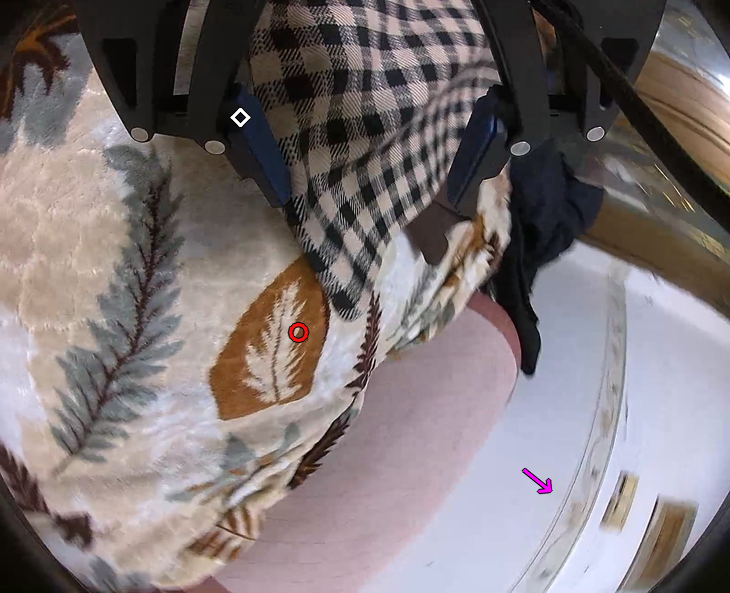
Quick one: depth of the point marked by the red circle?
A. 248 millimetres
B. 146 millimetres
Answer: A
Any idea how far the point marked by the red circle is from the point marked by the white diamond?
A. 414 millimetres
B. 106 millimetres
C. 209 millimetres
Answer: C
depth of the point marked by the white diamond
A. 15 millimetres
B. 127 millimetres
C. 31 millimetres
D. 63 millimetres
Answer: D
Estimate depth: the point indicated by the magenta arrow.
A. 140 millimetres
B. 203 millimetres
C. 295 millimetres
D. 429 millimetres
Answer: D
